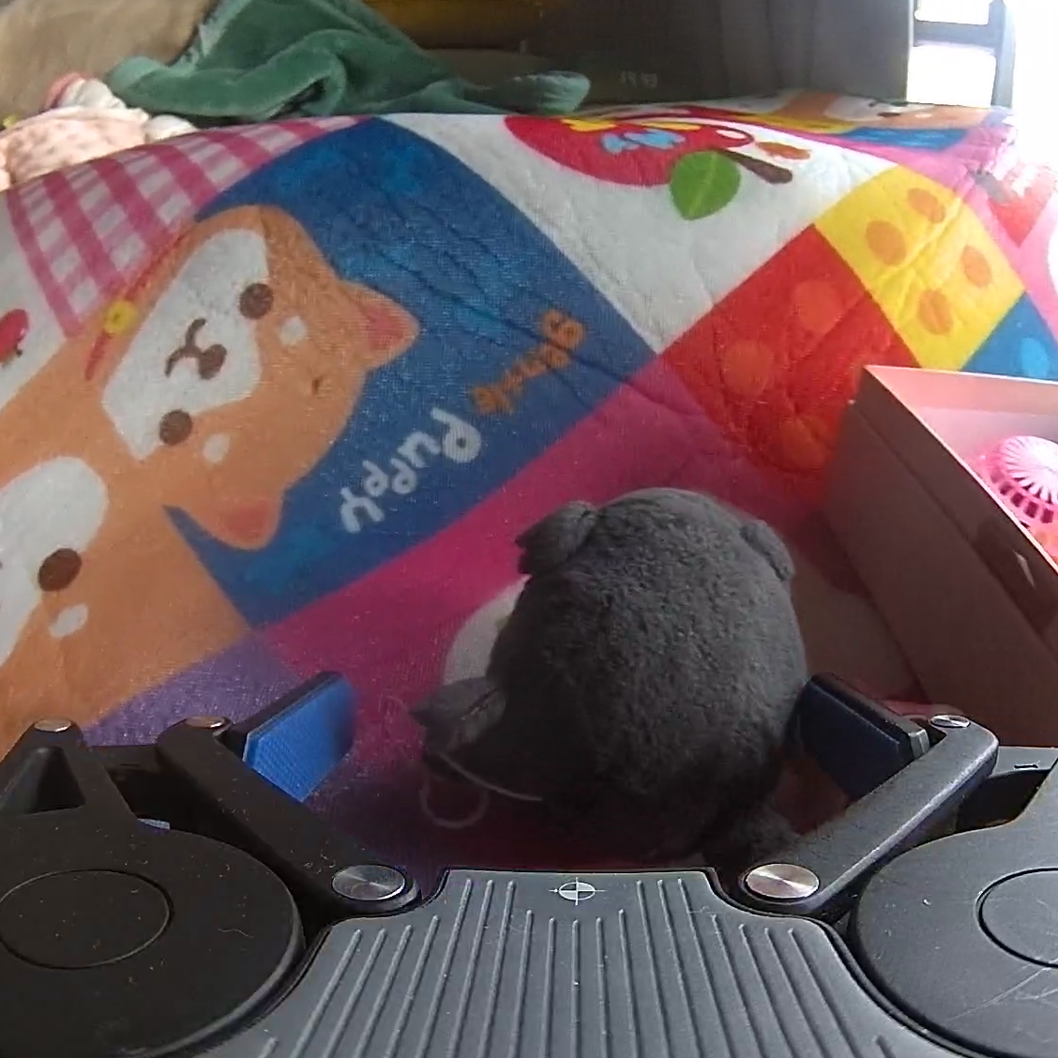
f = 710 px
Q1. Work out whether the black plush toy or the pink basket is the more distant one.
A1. pink basket

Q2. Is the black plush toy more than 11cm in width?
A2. no

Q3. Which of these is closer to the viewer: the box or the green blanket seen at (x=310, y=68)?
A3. box

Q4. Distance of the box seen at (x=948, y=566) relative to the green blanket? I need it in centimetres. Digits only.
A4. 71.6

